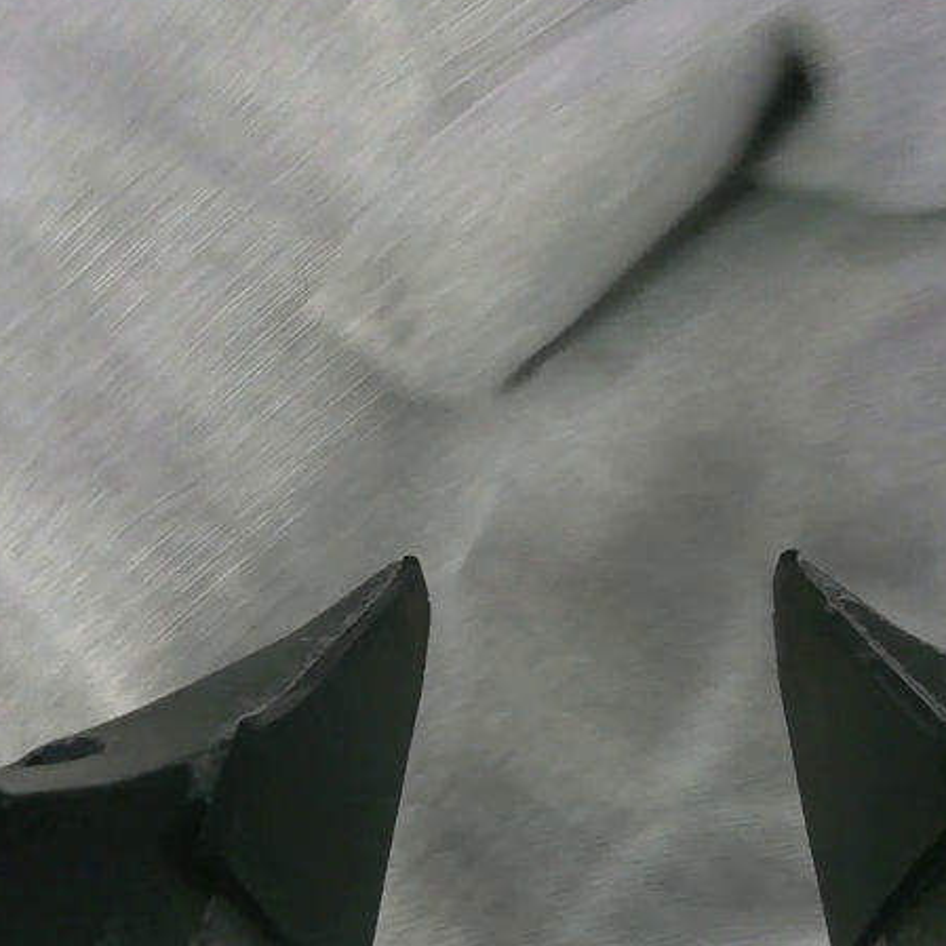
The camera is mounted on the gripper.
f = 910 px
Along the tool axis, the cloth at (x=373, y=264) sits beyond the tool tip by 6 cm.
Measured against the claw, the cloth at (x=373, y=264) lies left.
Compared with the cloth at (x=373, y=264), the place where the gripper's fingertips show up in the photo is lower.
